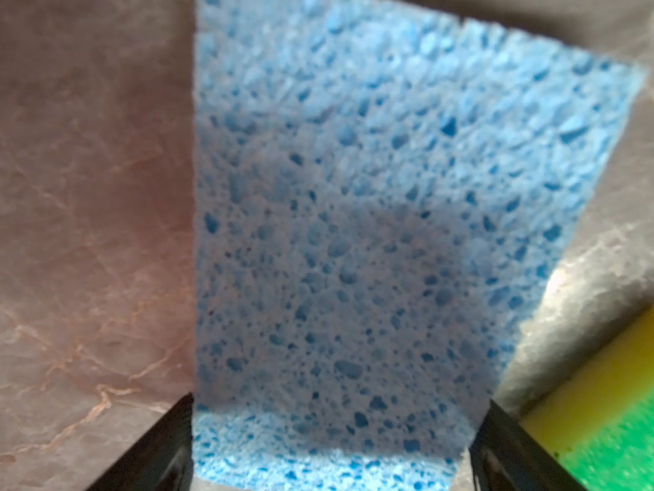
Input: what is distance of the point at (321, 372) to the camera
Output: 0.075 metres
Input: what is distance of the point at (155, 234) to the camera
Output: 0.080 metres
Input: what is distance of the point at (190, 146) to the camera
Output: 0.071 metres
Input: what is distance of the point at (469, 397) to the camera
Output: 0.075 metres
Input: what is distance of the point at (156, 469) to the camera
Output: 0.075 metres
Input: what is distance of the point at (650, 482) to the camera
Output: 0.077 metres
